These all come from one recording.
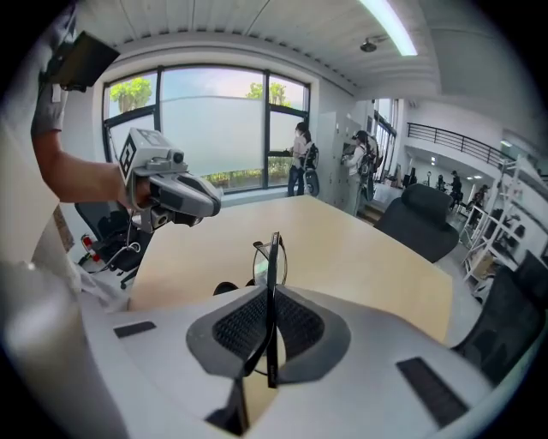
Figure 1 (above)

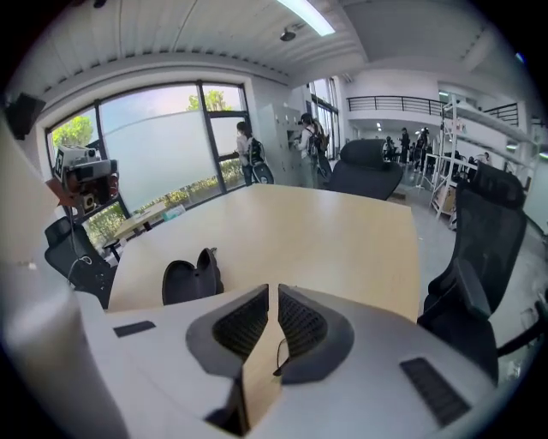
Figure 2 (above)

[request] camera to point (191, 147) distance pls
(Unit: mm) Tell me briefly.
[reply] Looks like 1799 mm.
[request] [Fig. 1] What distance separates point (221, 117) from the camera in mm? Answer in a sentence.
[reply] Its depth is about 1622 mm.
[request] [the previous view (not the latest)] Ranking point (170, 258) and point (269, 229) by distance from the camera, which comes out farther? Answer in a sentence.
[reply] My answer is point (269, 229).
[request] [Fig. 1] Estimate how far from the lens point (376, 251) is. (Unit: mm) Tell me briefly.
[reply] Maybe 417 mm.
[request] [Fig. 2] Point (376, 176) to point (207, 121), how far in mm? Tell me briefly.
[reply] About 2570 mm.
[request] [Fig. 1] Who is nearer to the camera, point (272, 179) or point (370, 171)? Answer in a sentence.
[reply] Point (370, 171) is closer to the camera.
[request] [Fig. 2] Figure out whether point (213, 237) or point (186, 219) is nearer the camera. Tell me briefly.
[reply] Going with point (213, 237).
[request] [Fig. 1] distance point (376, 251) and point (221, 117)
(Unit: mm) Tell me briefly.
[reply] approx 2442 mm
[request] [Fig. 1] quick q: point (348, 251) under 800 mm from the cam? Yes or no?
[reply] yes
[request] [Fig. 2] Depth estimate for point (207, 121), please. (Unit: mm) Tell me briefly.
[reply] Approximately 1784 mm.
